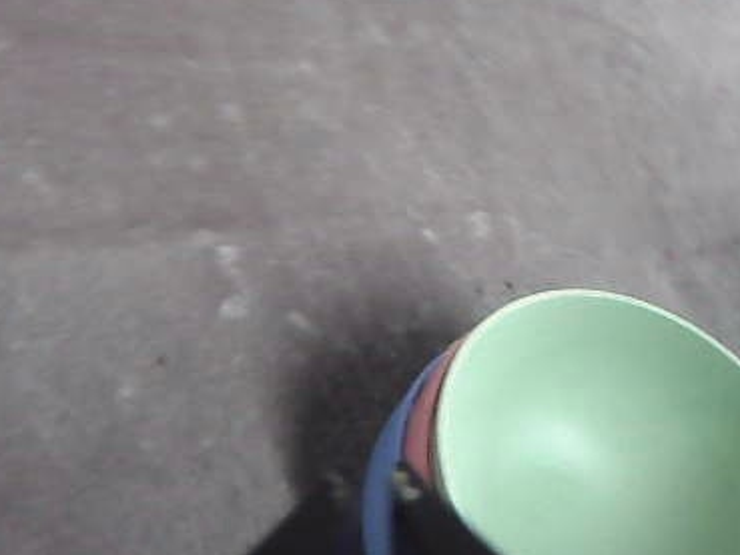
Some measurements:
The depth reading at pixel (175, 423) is 0.359 meters.
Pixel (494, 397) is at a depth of 0.376 meters.
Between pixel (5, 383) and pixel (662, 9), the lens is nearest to pixel (5, 383).
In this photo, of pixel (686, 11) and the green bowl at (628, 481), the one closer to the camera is the green bowl at (628, 481).
